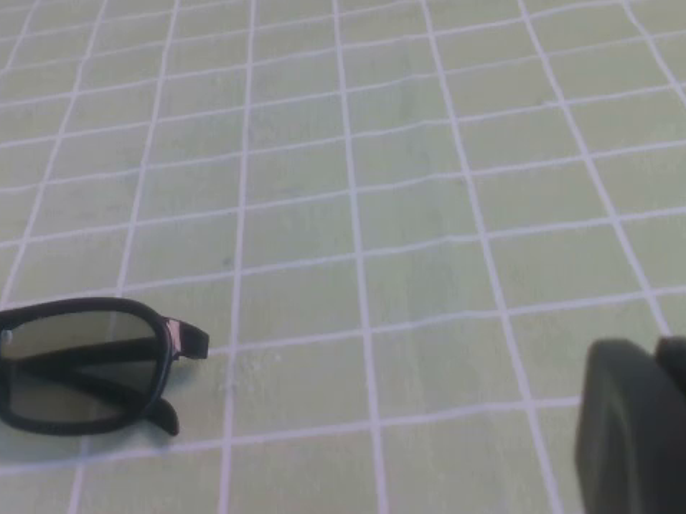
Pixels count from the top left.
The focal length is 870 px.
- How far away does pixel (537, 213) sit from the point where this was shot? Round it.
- 14 inches
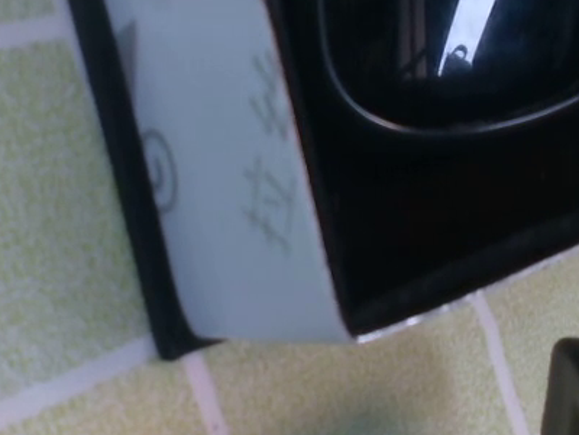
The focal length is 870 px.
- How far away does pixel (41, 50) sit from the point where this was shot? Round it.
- 4 inches
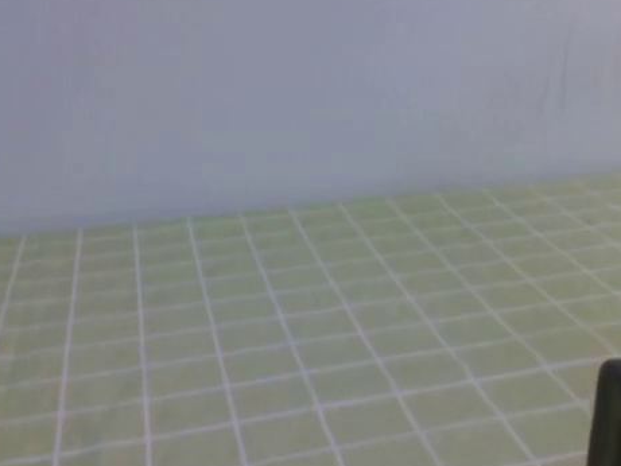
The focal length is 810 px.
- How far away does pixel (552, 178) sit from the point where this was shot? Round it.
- 32 inches
